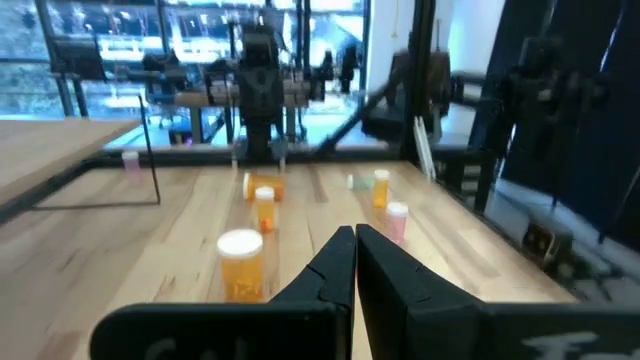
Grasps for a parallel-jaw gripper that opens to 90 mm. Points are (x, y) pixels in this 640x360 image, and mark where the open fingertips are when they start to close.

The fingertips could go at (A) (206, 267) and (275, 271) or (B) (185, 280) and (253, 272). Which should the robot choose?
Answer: A

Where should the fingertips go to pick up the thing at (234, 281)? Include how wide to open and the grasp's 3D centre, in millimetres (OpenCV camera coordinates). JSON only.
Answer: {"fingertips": [[208, 270], [273, 261]], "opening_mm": 65, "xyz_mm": [-85, 86, 336]}

